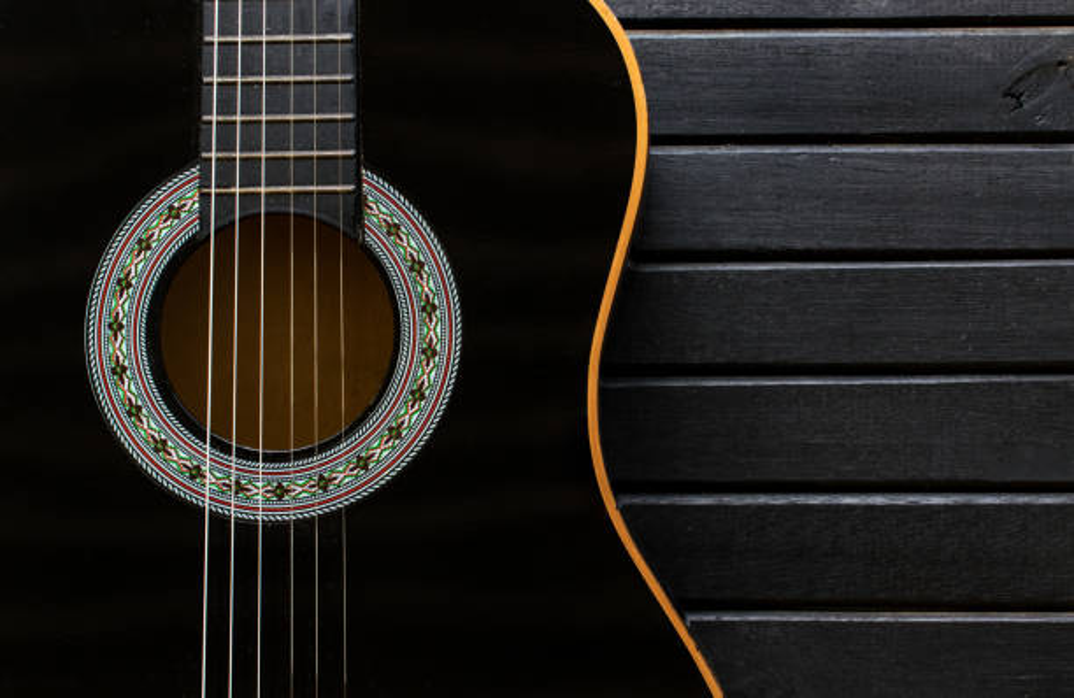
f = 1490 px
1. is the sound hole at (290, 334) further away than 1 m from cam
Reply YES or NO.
NO.
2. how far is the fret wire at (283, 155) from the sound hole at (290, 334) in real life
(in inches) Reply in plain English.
The vector from the sound hole at (290, 334) to the fret wire at (283, 155) has a length of 2.6 in.
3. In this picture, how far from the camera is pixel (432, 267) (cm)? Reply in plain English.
The z-distance from the camera to pixel (432, 267) is 53.1 cm.
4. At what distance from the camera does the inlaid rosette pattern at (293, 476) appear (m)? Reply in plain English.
The inlaid rosette pattern at (293, 476) sits 0.522 m from the camera.
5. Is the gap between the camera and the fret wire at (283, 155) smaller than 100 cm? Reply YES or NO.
YES.
